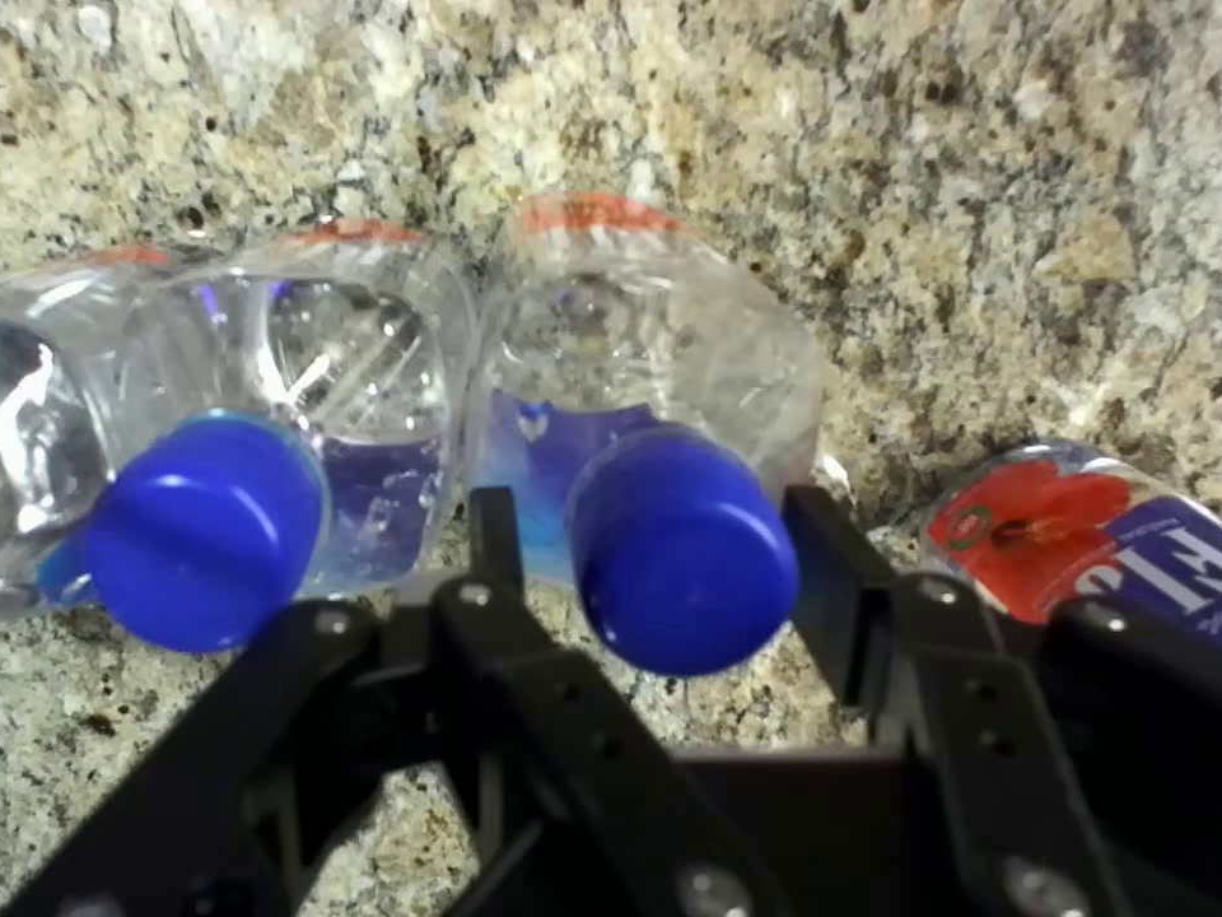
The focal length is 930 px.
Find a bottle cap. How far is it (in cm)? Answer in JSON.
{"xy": [208, 513], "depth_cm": 12.7}
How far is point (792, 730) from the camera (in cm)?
34.1
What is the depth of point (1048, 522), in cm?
25.5
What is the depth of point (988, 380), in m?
0.297
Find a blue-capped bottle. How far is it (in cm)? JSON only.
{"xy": [298, 345], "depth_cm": 16.8}
